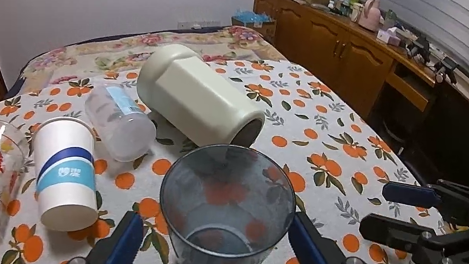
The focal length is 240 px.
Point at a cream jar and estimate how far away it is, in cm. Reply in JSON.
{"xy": [196, 97], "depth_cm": 22.5}
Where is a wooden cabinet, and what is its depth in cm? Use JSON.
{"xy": [335, 46], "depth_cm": 134.5}
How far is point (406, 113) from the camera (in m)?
1.158
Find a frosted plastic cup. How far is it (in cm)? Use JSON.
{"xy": [120, 124], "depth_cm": 21.4}
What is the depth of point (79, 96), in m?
0.321
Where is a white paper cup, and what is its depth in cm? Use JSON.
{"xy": [66, 174], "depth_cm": 15.9}
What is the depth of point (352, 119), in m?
0.358
